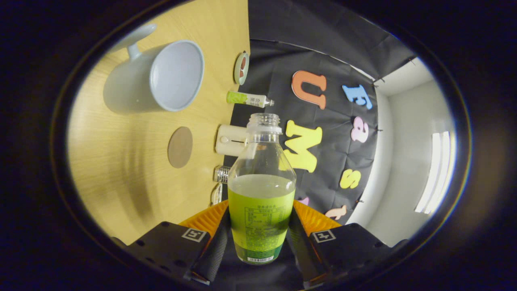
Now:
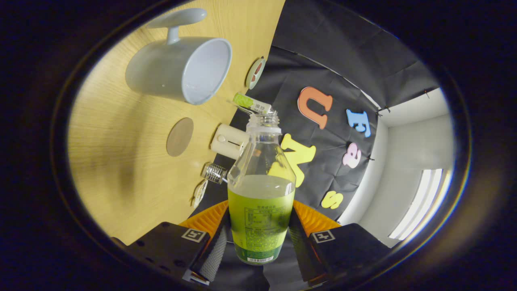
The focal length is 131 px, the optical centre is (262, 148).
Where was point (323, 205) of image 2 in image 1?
[342, 186]
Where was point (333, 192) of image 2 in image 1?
[349, 170]
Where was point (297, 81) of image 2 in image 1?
[286, 67]
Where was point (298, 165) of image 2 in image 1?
[307, 149]
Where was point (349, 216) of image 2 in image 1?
[372, 193]
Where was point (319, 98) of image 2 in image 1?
[312, 79]
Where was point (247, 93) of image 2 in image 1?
[239, 90]
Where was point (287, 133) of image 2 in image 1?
[290, 120]
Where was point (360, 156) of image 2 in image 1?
[367, 129]
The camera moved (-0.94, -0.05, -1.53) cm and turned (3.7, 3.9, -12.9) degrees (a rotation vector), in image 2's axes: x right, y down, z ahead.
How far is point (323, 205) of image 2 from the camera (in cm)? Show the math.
Same point in image 1: (342, 186)
Lens distortion: too large to triangulate
Depth ≈ 98.3 cm
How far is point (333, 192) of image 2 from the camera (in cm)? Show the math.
Same point in image 1: (349, 170)
Lens distortion: too large to triangulate
Depth ≈ 98.8 cm
